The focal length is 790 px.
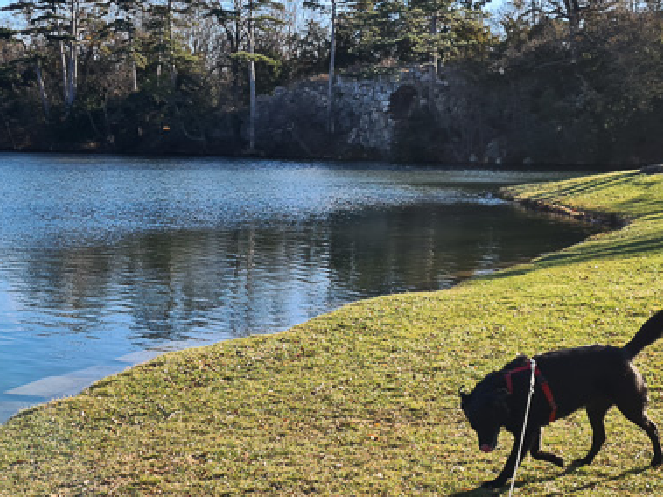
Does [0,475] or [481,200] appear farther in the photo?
[481,200]

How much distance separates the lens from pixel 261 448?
7.58 metres

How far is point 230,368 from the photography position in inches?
415

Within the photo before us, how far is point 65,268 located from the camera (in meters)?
20.6

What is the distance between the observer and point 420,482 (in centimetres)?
662

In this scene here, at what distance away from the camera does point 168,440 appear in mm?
7991

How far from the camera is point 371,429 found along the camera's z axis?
7.98 meters

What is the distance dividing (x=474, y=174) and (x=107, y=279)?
45.9m

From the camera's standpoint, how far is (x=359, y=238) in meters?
26.9

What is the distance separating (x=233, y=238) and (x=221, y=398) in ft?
58.3

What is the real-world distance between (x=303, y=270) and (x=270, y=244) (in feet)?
16.0

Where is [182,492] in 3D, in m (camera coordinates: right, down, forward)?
(-1.27, 2.08, 6.65)

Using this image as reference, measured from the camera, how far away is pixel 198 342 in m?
13.6

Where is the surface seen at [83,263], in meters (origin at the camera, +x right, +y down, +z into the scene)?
(-6.87, 0.41, 21.43)

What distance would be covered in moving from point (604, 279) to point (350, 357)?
22.0 feet

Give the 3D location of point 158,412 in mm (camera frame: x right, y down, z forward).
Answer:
(-1992, 1877, 8953)

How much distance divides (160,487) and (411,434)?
2.48 metres

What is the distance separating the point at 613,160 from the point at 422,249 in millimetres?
48590

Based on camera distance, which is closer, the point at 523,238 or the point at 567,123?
the point at 523,238

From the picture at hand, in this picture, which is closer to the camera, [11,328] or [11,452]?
[11,452]

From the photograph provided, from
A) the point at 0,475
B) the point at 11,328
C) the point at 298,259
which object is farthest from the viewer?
the point at 298,259

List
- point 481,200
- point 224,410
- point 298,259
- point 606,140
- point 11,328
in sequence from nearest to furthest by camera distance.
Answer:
1. point 224,410
2. point 11,328
3. point 298,259
4. point 481,200
5. point 606,140

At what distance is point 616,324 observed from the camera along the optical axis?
1125cm
